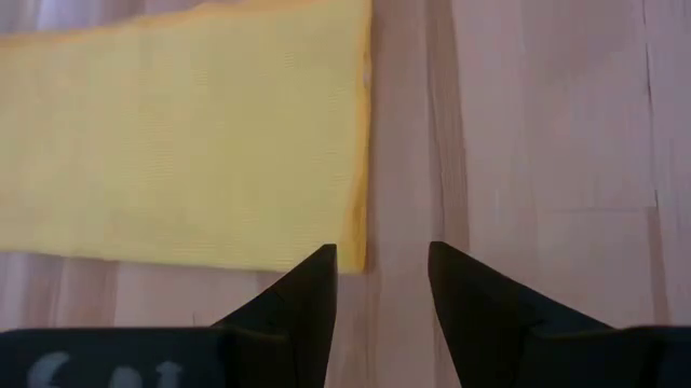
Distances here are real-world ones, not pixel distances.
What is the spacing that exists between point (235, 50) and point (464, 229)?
163 mm

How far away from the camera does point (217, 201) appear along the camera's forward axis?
0.194 meters

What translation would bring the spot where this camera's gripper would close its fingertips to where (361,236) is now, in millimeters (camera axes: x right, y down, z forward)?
(-4, 0, 61)

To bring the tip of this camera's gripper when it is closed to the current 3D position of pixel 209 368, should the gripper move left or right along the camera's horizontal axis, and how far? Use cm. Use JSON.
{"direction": "left", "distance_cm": 2.5}

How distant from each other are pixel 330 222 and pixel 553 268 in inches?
4.03

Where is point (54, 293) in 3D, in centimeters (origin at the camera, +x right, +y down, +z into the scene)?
(-18.6, 6.1, 21.9)

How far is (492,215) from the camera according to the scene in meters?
0.159

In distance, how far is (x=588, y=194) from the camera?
0.150 metres

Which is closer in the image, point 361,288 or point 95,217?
point 361,288

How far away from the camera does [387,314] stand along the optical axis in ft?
0.544

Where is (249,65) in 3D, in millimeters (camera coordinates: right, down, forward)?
(-57, -76, 200)

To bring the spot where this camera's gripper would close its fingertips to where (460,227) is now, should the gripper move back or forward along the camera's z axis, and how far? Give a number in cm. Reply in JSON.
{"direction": "forward", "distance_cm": 5.3}

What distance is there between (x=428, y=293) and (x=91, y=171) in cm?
21.9

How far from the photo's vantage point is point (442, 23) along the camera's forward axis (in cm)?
17.6

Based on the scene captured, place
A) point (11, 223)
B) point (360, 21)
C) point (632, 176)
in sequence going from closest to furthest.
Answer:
point (632, 176) < point (360, 21) < point (11, 223)

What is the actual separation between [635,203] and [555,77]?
65mm

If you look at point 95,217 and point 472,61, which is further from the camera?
point 95,217

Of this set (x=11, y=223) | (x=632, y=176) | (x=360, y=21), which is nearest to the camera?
(x=632, y=176)

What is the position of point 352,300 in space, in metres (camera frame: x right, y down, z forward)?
(0.002, 0.050, 0.171)

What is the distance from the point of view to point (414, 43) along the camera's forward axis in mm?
179

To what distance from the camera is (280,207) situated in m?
0.184

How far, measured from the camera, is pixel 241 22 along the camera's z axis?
20.6 cm

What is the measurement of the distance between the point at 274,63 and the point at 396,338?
160 mm

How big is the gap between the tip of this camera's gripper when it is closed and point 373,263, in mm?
62

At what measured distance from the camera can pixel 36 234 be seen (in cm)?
22.7

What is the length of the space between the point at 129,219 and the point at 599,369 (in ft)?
0.764

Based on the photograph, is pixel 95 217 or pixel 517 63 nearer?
pixel 517 63
